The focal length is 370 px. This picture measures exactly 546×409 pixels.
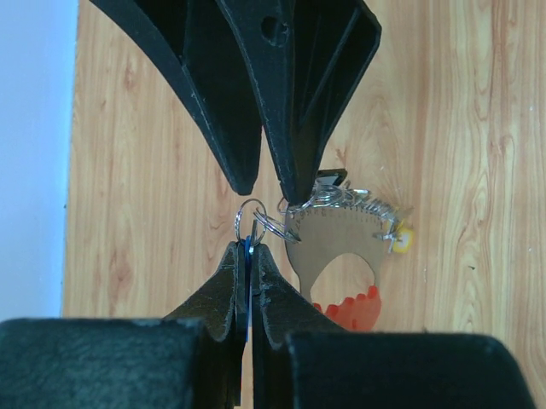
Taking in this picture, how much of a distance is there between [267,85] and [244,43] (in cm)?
1.5

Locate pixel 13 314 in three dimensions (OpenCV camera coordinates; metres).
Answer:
(-0.434, 0.185, 0.585)

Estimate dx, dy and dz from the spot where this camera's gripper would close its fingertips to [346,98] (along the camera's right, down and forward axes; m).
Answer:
(0.041, -0.064, 0.011)

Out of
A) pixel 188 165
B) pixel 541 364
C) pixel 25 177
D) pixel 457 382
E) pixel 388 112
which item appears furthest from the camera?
pixel 25 177

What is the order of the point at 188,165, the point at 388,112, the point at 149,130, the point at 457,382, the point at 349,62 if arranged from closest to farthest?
the point at 457,382 → the point at 349,62 → the point at 388,112 → the point at 188,165 → the point at 149,130

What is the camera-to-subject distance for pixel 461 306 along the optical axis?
33.8cm

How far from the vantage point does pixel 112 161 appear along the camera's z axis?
0.58 m

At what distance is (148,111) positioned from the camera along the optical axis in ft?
1.79

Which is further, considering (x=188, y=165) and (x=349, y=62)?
(x=188, y=165)

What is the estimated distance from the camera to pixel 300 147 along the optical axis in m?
0.15

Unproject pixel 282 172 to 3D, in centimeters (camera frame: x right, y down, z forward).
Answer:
(0.4, -1.3, 14.8)

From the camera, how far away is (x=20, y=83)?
0.58 metres

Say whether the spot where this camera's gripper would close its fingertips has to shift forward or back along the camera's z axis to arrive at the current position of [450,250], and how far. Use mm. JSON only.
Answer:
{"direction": "forward", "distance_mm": 195}

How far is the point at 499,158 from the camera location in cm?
33.0

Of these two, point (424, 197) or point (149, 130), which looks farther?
point (149, 130)

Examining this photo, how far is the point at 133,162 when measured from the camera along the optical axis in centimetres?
55.6

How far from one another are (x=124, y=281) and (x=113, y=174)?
0.562ft

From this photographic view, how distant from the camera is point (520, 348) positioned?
0.32 metres

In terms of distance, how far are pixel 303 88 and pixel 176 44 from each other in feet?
0.16

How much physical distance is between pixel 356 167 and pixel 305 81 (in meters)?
0.26

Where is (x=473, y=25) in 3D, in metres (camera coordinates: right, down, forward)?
(0.183, -0.163, 0.345)

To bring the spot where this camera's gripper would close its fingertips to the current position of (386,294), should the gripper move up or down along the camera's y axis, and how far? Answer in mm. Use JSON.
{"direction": "down", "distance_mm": 70}

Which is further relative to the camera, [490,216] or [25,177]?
[25,177]

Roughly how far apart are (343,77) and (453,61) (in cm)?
25.3

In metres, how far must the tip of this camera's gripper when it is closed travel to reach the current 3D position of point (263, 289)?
0.05

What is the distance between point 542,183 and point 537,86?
0.08 m

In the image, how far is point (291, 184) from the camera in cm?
15.1
